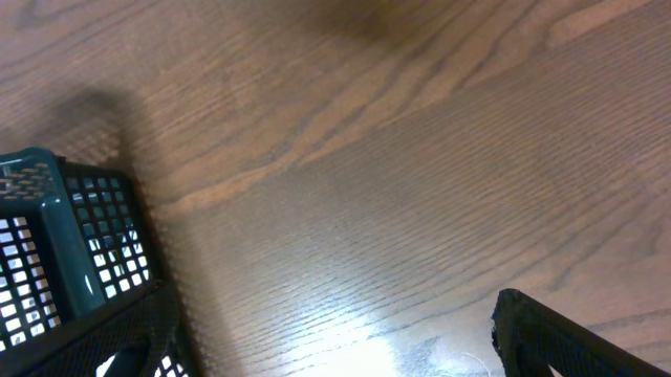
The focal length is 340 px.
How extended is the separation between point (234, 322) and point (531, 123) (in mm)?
306

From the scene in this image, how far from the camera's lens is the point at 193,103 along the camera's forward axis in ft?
1.005

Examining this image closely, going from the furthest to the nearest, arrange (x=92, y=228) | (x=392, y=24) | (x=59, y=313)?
(x=59, y=313)
(x=392, y=24)
(x=92, y=228)

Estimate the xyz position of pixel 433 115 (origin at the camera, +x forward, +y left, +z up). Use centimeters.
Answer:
(27.9, -8.3, 5.9)

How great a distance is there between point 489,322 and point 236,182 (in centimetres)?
24.6

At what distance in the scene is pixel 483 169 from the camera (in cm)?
27.6

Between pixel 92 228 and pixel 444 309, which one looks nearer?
pixel 92 228

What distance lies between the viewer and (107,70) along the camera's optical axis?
316mm

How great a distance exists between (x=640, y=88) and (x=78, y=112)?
483 millimetres

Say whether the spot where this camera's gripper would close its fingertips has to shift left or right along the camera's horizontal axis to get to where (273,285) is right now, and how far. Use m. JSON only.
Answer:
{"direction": "left", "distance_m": 0.053}

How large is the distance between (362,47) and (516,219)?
7.46 inches

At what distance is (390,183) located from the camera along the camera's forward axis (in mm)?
286

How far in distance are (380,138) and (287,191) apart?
0.091 m

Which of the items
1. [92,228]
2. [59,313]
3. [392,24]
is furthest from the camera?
[59,313]

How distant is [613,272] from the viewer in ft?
0.871

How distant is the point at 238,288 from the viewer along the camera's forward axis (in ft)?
1.013

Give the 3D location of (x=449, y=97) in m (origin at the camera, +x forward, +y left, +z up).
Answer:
(0.277, -0.095, 0.073)

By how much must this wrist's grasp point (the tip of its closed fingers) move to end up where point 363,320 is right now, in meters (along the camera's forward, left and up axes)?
(0.200, -0.027, -0.081)

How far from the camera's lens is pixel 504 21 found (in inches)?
10.56

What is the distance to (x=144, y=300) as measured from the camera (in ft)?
0.275

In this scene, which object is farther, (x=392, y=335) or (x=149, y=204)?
(x=149, y=204)

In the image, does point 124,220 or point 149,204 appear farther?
point 149,204

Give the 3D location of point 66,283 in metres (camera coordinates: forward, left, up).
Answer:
(0.319, 0.251, -0.091)

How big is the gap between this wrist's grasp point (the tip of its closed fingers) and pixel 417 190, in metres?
0.204

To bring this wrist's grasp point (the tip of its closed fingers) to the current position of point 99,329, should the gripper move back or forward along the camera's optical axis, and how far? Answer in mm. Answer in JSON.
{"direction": "back", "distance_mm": 25}

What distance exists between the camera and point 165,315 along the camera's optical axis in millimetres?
93

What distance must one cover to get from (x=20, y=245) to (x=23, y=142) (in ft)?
0.337
